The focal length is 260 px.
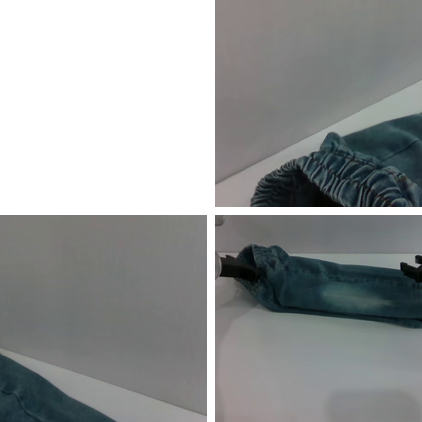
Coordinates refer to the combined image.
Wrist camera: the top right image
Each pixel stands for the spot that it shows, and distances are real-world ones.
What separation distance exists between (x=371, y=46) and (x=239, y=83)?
17.4 centimetres

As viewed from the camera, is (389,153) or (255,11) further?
(389,153)

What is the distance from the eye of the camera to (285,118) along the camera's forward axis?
0.334 metres

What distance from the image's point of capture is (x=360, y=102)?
400 mm

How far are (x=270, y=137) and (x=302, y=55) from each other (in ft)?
0.377

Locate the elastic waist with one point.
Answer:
(362, 176)

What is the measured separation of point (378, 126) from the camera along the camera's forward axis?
373mm

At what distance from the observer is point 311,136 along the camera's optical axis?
1.210ft

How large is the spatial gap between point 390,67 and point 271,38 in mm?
200

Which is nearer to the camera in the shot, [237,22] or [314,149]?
[237,22]

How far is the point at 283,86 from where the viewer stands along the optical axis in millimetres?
302

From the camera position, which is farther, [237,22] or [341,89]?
[341,89]

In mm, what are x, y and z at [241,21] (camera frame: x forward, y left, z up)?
(234, 68, 72)

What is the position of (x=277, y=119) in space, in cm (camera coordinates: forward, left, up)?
(32.6, 5.1, -2.0)

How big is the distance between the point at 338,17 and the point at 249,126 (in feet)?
0.521

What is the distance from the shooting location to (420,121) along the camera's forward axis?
0.379 meters

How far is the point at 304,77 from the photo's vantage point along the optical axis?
311 mm

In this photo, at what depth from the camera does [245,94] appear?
0.921 ft
